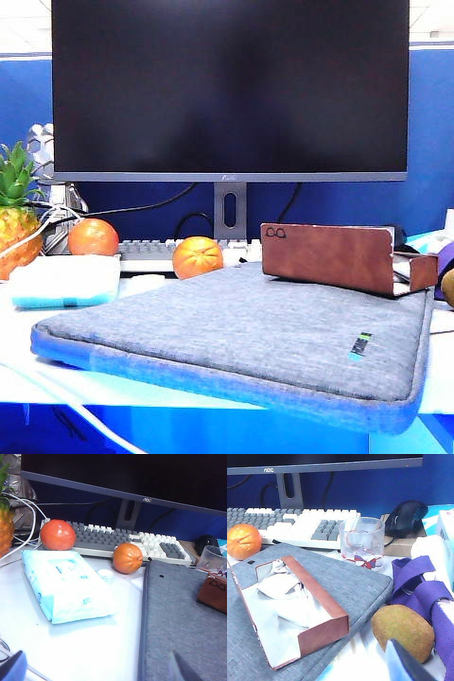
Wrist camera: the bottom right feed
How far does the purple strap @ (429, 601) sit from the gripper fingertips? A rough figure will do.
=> 26 centimeters
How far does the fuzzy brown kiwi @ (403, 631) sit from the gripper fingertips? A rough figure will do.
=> 22 centimeters
